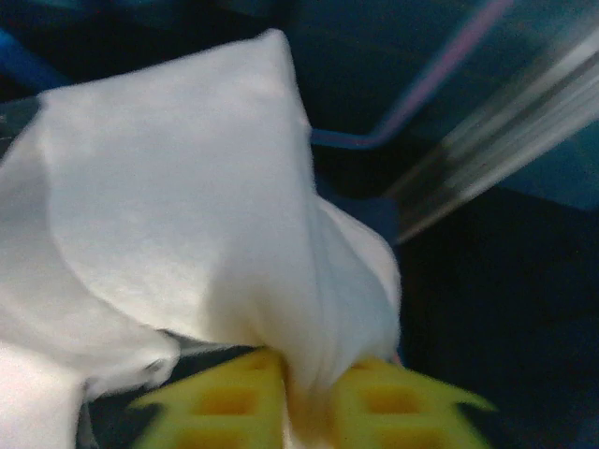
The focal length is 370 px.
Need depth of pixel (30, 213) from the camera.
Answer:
5.3 in.
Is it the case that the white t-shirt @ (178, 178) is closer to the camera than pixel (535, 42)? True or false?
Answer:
True
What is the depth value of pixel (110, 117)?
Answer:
About 5.7 in from the camera.
